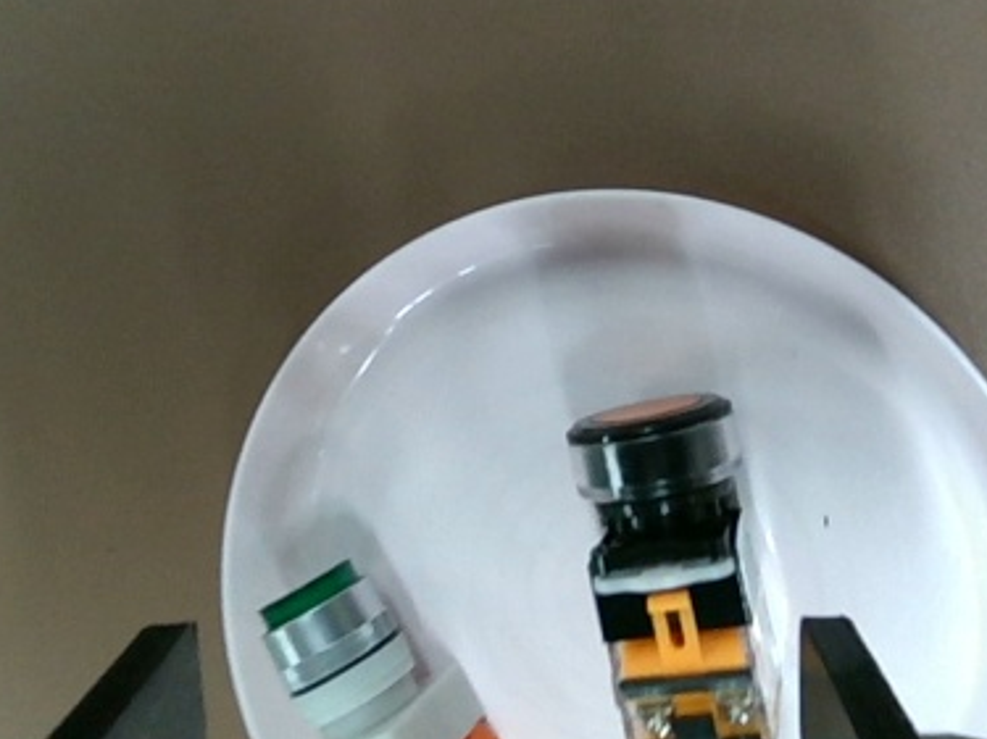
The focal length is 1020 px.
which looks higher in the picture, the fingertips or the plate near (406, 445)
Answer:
The plate near (406, 445)
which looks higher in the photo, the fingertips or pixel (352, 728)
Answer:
The fingertips
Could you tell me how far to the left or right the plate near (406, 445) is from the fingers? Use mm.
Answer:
Left 26 mm
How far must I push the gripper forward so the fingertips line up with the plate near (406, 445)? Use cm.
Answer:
7.9 cm
